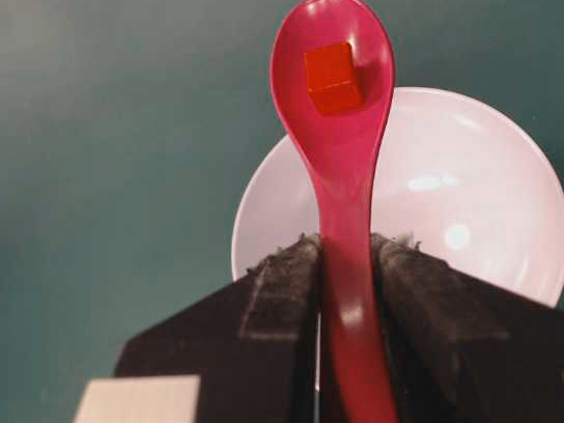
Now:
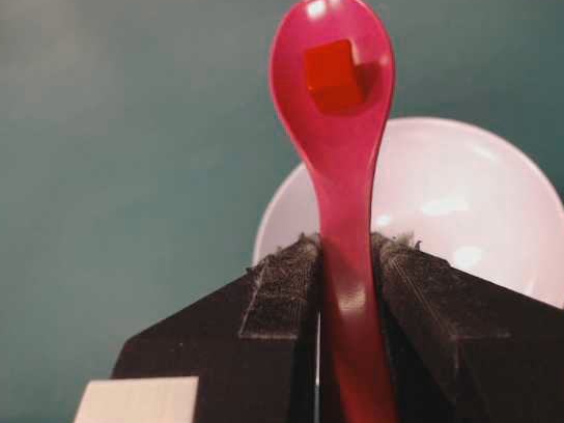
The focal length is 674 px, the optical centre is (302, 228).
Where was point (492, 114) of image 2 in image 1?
[479, 77]
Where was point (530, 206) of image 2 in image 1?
[523, 180]
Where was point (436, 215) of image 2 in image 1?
[424, 190]
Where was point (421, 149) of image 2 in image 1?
[406, 122]
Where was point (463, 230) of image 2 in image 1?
[453, 205]
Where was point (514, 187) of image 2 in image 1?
[506, 159]
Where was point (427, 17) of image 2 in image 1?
out of view
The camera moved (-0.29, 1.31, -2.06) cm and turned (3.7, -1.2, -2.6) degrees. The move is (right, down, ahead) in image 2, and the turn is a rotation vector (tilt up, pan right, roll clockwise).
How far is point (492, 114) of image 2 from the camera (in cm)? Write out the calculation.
Same point in image 1: (479, 77)
Lens distortion: small
Without the rotation = (479, 77) rotated by (-3.7, 1.2, 2.6) degrees = (498, 130)
Shift in y = 130 − 114 = 16 px
Pixels from centre = 130 − 228 = -98 px
Depth = (focal length × move down − pixels from centre × move ahead) / shift = (674 × 1.31 − (-98) × (-2.06)) / 16 = (882.94 − 201.88) / 16 = 681.06 / 16 = 42.6 cm
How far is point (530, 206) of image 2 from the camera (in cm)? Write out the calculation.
Same point in image 1: (523, 180)
Lens distortion: small
Without the rotation = (523, 180) rotated by (-3.7, 1.2, 2.6) degrees = (539, 234)
Shift in y = 234 − 206 = 28 px
Pixels from centre = 234 − 228 = 6 px
Depth = (focal length × move down − pixels from centre × move ahead) / shift = (674 × 1.31 − 6 × (-2.06)) / 28 = (882.94 − (-12.36)) / 28 = 895.3 / 28 = 32.0 cm
